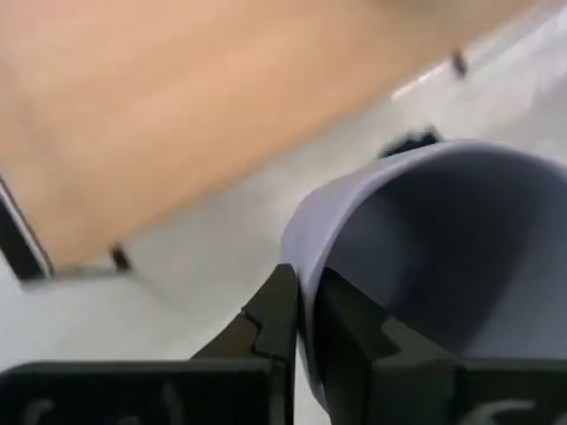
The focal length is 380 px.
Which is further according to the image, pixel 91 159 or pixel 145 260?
pixel 145 260

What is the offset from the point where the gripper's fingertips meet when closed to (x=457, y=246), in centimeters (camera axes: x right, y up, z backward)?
(5.9, 0.8, -3.5)

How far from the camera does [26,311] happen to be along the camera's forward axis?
0.314 m

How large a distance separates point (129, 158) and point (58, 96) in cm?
5.0

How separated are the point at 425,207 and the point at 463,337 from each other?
48 millimetres

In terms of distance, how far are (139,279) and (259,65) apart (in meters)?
0.216

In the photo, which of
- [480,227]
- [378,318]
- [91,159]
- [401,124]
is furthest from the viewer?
[401,124]

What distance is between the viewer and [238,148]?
0.700 feet

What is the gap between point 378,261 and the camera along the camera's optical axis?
0.157 m

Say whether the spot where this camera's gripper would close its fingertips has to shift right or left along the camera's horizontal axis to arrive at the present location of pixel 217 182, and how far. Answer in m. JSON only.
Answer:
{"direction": "left", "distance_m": 0.042}

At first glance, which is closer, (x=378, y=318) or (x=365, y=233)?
(x=378, y=318)

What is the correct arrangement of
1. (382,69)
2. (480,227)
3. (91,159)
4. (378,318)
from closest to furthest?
(378,318)
(480,227)
(91,159)
(382,69)

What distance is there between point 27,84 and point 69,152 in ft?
0.140

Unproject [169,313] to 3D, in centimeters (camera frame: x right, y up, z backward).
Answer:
(-10.2, -9.0, -33.6)

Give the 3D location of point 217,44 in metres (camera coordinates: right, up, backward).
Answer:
(-0.038, 0.097, -0.220)

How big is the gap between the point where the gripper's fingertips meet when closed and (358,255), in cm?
5.3

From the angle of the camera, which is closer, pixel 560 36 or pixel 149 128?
pixel 149 128

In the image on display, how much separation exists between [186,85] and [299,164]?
179mm

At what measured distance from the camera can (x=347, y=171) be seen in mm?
384

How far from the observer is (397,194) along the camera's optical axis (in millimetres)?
150

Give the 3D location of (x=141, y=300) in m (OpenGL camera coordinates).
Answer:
(-0.127, -0.078, -0.333)

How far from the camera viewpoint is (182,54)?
0.215 m

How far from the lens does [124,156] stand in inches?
7.91

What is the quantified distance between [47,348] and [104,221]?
19.5 cm

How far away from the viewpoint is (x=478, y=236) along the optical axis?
0.137m

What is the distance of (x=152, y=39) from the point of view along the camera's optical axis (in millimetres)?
213

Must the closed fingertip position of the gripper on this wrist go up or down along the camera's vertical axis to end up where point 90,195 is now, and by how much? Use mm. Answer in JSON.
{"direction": "up", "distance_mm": 30}
